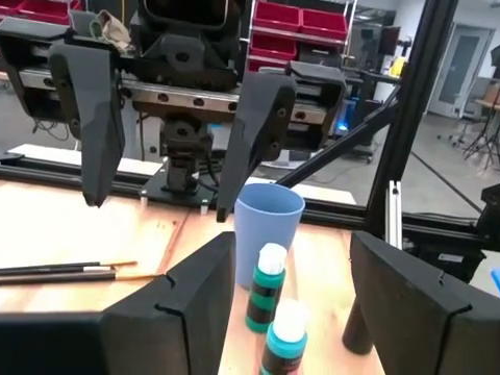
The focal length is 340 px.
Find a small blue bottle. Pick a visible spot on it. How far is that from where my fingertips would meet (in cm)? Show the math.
Where the fingertips would meet: pixel (295, 249), depth ≈ 11.0 cm
Small blue bottle: pixel (288, 334), depth ≈ 26.7 cm
Forward = object depth - fingertip depth = 26.7 - 11.0 = 15.7 cm
Right of the fingertips ≈ 0.9 cm
Down from the fingertips ≈ 9.6 cm
Total distance = √(forward² + right² + down²) = √(15.7² + 0.9² + 9.6²) = 18.4 cm
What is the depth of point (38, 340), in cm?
3.5
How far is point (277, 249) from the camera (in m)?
0.35
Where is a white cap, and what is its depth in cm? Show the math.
Location: (274, 251)
Edge pixels: (269, 274), (275, 244)
Size in pixels = √((275 - 269)² + (274 - 244)²) = 31 px
Actual size ≈ 3.2 cm
Depth = focal length · actual size / size in pixels = 340 · 3.2 / 31 = 35.1 cm
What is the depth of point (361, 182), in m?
3.30
